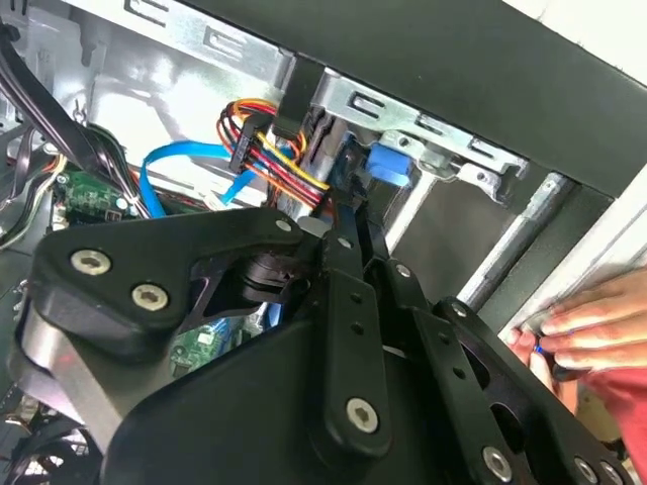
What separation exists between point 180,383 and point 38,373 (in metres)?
0.030

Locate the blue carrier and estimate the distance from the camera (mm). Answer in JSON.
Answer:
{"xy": [389, 166], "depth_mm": 153}

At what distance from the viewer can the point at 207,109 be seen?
292 mm

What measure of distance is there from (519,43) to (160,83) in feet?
0.786

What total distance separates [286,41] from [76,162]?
0.129 metres

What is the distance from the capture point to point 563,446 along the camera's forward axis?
8.0 cm

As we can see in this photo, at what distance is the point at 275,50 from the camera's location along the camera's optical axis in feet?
0.391

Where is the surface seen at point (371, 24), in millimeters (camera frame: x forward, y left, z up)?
(116, -15, 63)

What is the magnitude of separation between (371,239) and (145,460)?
0.329 feet

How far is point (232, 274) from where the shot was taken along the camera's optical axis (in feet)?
0.355

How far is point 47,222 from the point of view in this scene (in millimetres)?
315

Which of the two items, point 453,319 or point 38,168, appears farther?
point 38,168

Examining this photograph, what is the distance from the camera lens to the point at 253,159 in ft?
0.520

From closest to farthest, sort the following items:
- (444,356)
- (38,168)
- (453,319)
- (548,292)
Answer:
(444,356) → (453,319) → (38,168) → (548,292)

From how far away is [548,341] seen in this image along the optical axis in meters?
0.412

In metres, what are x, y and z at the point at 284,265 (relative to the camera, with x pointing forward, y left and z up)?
(0.111, 0.010, -0.007)

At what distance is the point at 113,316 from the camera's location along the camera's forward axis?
6.3 cm

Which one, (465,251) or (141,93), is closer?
(465,251)
